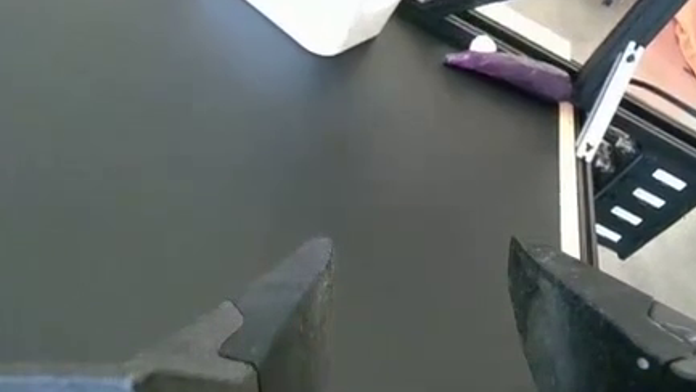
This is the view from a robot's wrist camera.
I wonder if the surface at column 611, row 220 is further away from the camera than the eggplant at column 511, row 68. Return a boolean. True
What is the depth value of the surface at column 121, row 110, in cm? ~39.5 cm
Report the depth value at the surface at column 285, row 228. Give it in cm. ~38.3 cm
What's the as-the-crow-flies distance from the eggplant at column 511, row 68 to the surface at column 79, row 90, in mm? ~472 mm
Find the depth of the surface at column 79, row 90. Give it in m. ~0.392 m
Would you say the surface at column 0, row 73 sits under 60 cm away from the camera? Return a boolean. True
